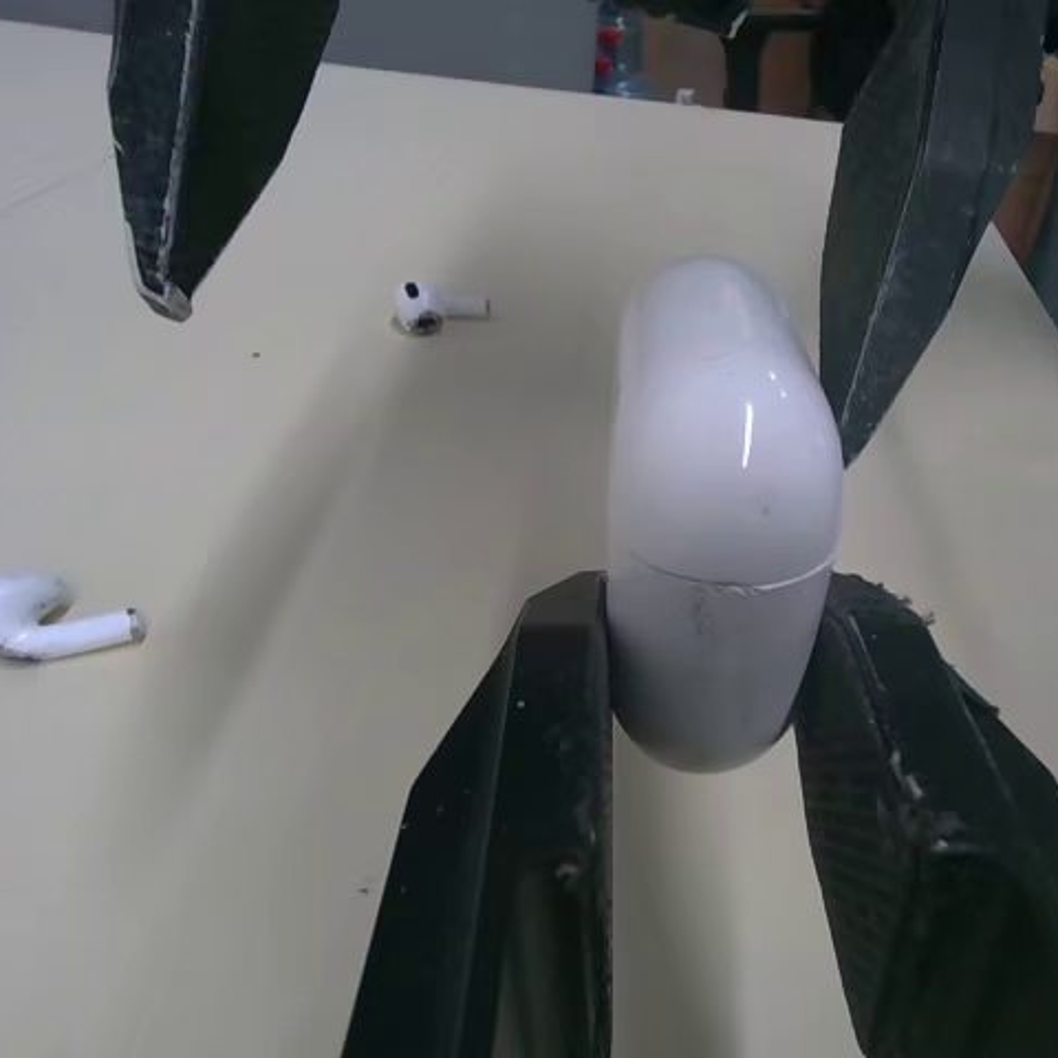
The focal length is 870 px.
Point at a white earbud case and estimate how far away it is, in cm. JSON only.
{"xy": [724, 499], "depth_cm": 6.8}
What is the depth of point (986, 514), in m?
0.208
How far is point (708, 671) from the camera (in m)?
0.075
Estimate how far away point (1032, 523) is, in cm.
20.8
